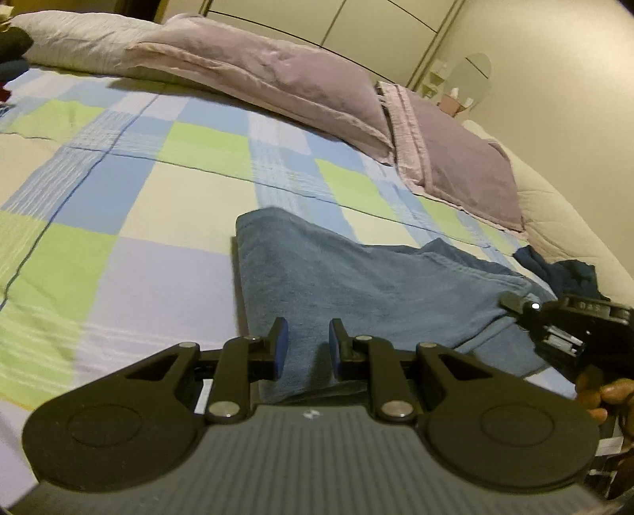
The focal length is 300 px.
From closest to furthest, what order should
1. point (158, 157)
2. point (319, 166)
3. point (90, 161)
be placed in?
point (90, 161) → point (158, 157) → point (319, 166)

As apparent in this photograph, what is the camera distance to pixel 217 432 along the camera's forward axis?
0.172 feet

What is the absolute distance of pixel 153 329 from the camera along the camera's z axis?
0.182 meters

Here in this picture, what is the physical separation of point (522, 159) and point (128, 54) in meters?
1.739

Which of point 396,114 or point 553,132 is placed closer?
point 396,114

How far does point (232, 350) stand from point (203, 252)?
18.8 centimetres

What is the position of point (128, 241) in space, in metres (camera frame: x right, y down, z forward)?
(-0.166, -0.016, 0.227)

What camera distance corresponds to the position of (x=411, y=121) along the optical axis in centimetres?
80.0

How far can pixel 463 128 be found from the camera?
0.968 meters

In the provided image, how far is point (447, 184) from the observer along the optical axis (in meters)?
0.785

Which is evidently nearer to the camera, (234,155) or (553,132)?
(234,155)

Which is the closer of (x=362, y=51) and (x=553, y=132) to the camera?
(x=553, y=132)

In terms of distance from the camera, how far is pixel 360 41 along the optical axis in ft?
5.436

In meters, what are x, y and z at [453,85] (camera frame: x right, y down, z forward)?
(0.965, -1.205, 1.621)

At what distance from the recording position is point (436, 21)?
5.157 feet

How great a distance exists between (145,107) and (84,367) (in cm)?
51.4

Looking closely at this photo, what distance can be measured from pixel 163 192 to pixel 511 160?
1441 millimetres

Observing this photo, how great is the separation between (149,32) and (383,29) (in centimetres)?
184.1

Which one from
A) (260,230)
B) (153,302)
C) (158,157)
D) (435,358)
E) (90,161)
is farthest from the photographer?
(158,157)

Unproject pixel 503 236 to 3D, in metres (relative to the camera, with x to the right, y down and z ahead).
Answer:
(0.637, -0.080, 0.851)

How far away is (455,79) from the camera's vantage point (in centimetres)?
160.6

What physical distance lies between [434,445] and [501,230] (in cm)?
107.4

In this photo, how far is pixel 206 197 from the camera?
0.332 metres
